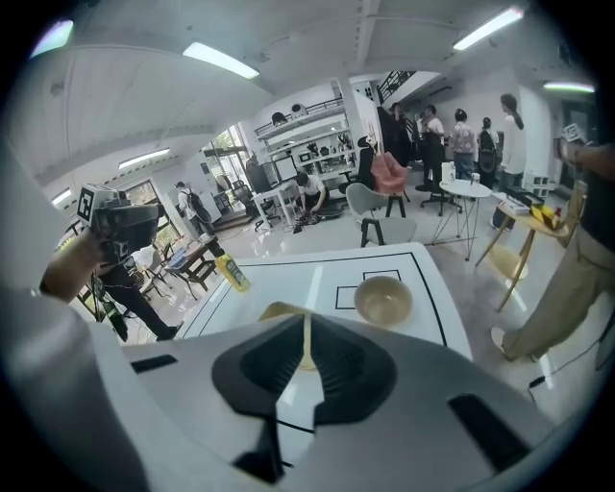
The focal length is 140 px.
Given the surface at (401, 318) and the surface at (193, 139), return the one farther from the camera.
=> The surface at (193, 139).
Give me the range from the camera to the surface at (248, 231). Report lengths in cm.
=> 334.8 centimetres.
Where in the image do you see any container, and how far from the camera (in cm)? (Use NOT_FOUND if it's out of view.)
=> (279, 310), 33.3 centimetres
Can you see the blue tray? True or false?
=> False.
